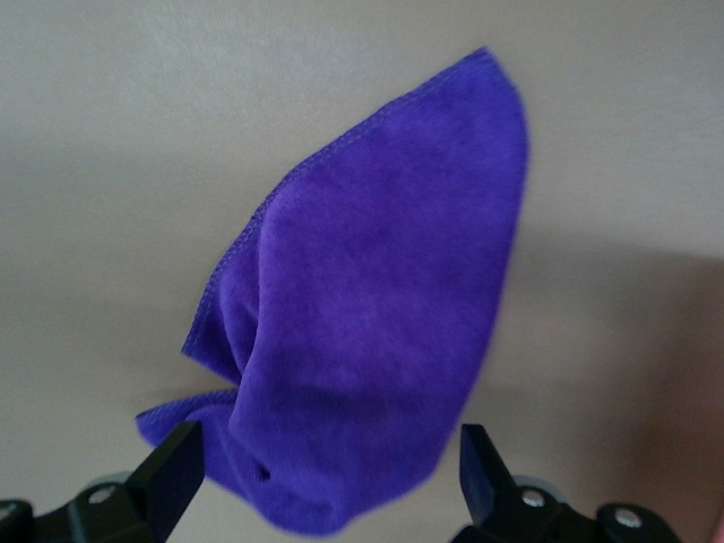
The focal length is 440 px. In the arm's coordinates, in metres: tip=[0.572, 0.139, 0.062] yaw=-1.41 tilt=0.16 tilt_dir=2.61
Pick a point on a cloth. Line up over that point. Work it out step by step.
Cloth: pixel (375, 339)
Spot straight below the gripper: (347, 387)
Gap right in the picture ≈ 0.011 m
Gap up in the picture ≈ 0.019 m
Picture right, in the arm's axes = (cos(yaw), sin(yaw)) = (cos(-1.41), sin(-1.41)) = (0.160, -0.987)
Picture up, in the arm's axes = (-sin(yaw), cos(yaw)) = (0.987, 0.160)
Move = gap right · picture right + gap up · picture up = 0.011 · (0.160, -0.987) + 0.019 · (0.987, 0.160) = (0.021, -0.008) m
New position = tip + move = (0.572, 0.139) + (0.021, -0.008) = (0.593, 0.131) m
Length of the move = √(0.021² + (-0.008)²) = 0.022 m
Already lined up (within 0.02 m)? 0.022 ≥ 0.02, so no
